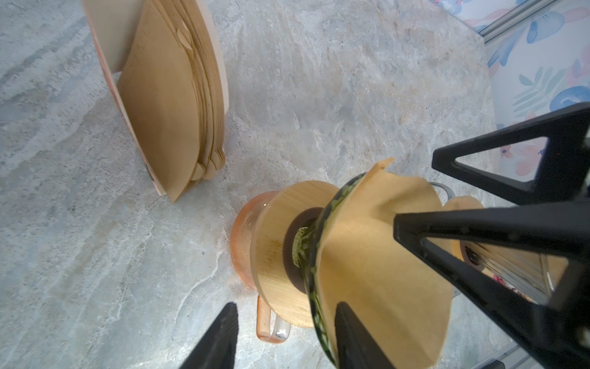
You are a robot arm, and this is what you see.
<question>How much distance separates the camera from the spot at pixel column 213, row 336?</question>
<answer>7.0cm</answer>
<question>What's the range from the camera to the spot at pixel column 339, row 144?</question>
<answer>31.8cm</answer>
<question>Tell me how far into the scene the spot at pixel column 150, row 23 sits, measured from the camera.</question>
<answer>14.3cm</answer>
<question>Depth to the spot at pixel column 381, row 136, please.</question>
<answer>36.3cm</answer>
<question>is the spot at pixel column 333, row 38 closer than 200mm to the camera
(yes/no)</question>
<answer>no</answer>
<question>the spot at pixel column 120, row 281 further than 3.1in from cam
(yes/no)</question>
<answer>yes</answer>
